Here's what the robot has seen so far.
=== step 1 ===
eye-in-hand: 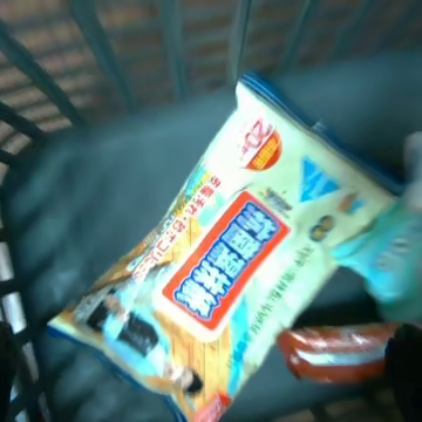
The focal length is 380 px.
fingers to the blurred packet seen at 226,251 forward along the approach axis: 13.6 cm
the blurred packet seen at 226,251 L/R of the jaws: Right
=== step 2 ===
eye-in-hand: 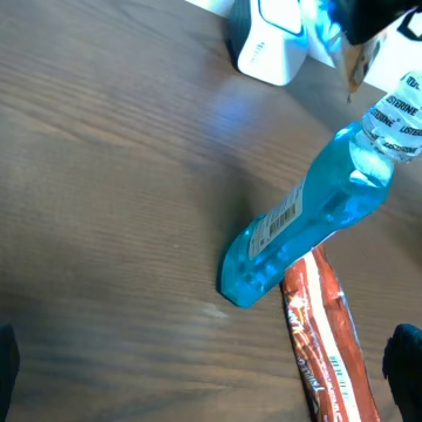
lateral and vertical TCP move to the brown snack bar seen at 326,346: 9.0 cm right and 13.0 cm down
